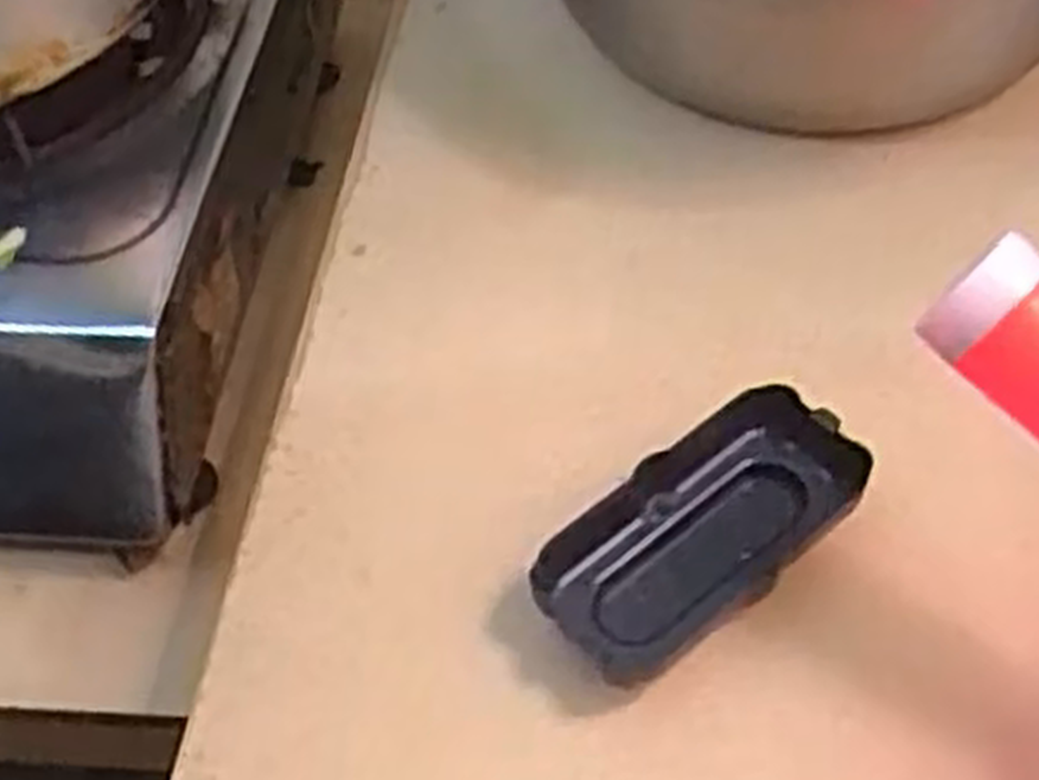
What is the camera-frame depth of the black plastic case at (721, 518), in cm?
42.5
